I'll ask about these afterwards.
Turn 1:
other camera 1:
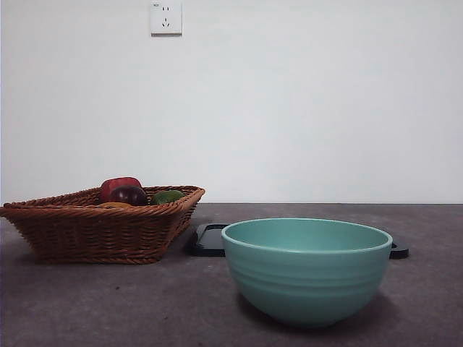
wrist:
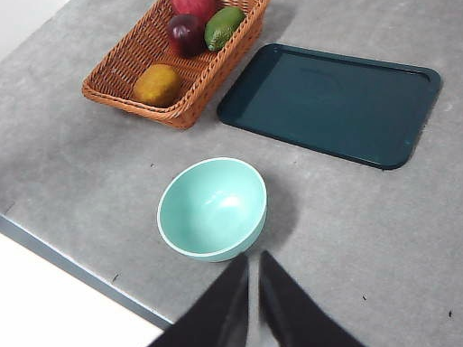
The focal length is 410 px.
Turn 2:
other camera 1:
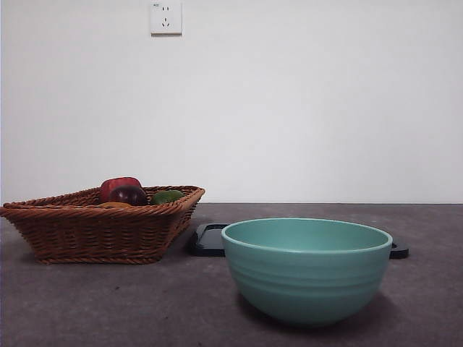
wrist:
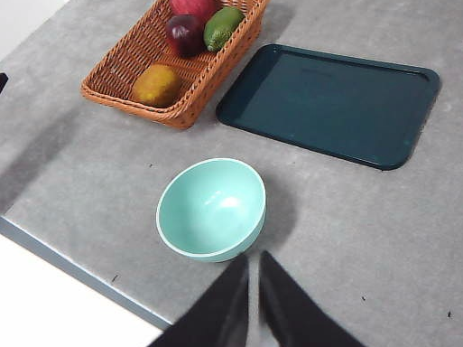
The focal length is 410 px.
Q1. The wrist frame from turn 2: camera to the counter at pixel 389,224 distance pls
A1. 41.8 cm

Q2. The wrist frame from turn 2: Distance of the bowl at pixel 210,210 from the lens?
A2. 48.4 cm

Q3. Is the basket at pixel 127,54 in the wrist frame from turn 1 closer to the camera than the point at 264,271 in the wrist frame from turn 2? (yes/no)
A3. no

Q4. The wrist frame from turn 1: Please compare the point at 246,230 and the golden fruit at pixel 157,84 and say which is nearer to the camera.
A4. the point at 246,230

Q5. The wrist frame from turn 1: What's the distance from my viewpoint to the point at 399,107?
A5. 49.5 cm

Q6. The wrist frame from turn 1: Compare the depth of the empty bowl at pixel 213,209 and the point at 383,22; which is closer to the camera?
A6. the empty bowl at pixel 213,209

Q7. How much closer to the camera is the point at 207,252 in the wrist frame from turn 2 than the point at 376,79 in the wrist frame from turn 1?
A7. 8.7 cm

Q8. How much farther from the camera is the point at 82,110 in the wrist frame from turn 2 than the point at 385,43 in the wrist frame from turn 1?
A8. 10.1 cm

